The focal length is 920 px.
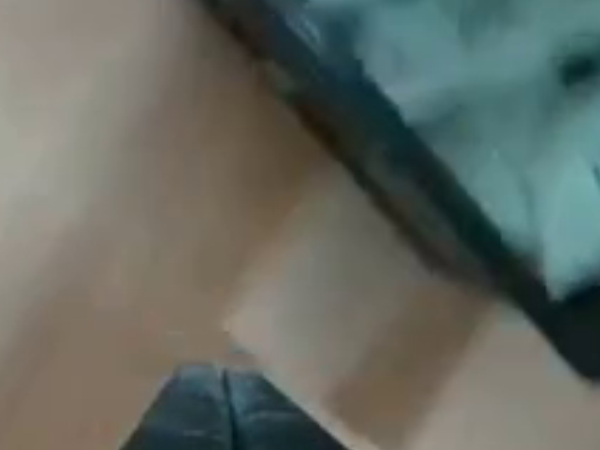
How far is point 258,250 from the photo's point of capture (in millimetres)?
176

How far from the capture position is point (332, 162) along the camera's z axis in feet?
0.60

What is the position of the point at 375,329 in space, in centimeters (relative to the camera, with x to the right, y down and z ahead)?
(1.4, 2.0, 18.3)

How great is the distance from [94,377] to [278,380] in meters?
0.04

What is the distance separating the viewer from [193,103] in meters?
0.17

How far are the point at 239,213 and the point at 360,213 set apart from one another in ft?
0.08

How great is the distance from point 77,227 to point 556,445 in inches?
4.14

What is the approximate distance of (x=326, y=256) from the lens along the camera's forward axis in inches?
7.11

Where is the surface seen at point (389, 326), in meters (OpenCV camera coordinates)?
(0.017, 0.020, 0.184)

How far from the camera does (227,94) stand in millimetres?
177

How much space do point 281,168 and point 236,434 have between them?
0.10 m

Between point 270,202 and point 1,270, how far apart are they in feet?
0.17

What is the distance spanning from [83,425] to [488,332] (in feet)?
0.27

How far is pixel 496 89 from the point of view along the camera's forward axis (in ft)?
0.45

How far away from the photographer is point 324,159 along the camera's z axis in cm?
18.2

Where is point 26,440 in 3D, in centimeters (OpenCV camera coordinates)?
(-4.9, 3.9, 16.0)

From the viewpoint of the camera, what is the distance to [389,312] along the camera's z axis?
0.18 metres

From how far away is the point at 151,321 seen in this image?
0.553 ft
